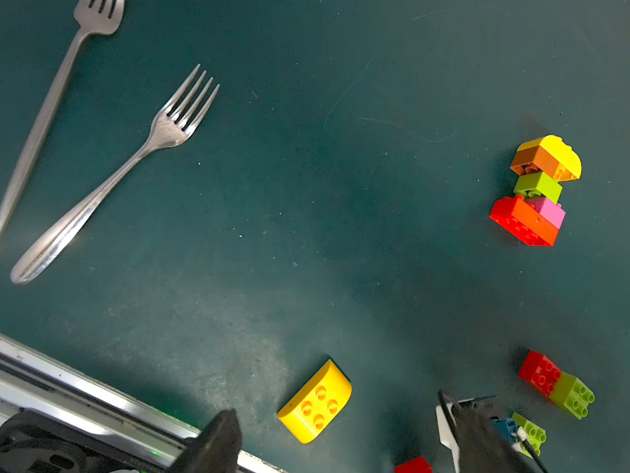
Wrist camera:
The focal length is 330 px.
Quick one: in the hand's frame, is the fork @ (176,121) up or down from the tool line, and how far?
0.055 meters up
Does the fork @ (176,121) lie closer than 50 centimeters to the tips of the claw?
Yep
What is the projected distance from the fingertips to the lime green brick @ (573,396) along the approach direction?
Approximately 0.175 meters
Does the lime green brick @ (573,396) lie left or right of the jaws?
Right
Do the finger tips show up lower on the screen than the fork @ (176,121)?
Yep
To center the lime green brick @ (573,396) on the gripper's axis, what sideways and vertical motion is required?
0.229 meters right, 0.193 meters down
